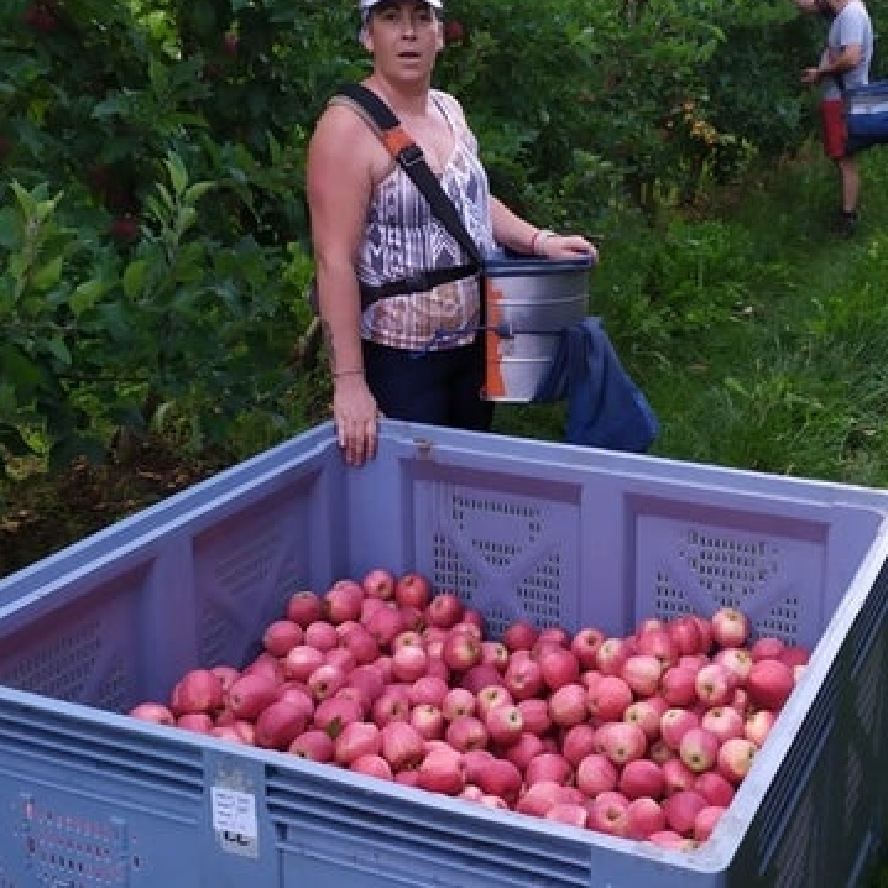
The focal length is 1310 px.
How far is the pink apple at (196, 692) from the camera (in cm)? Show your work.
Edge pixels: (171, 692), (223, 692)
Real span ≈ 9.2 cm
Apparent span = 223 - 171 = 52 px
Distance from the camera = focal length · real span / apparent span = 1310 · 9.2 / 52 = 231.8 cm
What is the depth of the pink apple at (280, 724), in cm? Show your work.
Edge pixels: (259, 744), (303, 702)
Real span ≈ 10.5 cm
Apparent span = √((303 - 259)² + (744 - 702)²) = 61 px
Distance from the camera = focal length · real span / apparent span = 1310 · 10.5 / 61 = 225.5 cm
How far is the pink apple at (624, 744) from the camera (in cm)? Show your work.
Edge pixels: (595, 744), (648, 744)
Real span ≈ 9.0 cm
Apparent span = 648 - 595 = 53 px
Distance from the camera = focal length · real span / apparent span = 1310 · 9.0 / 53 = 222.5 cm
